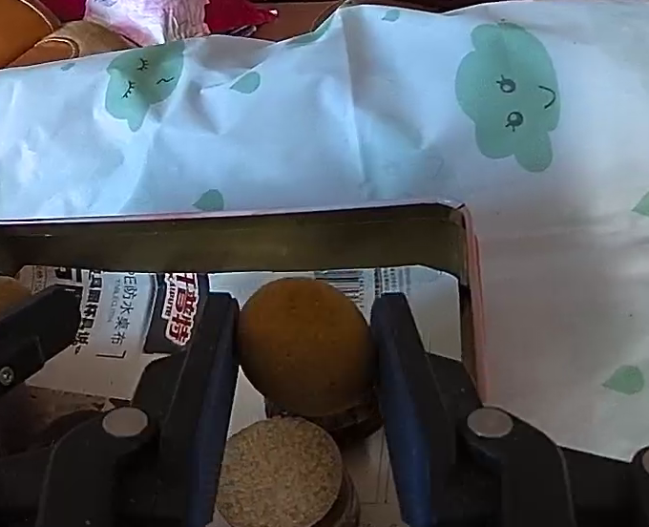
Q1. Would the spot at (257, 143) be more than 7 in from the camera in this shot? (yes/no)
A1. yes

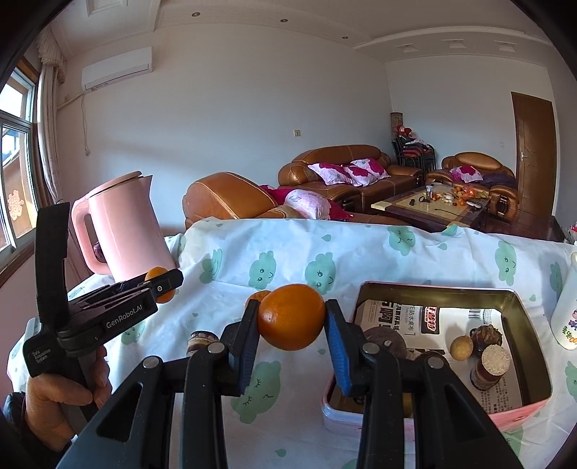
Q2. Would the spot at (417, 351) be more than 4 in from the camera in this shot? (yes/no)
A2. yes

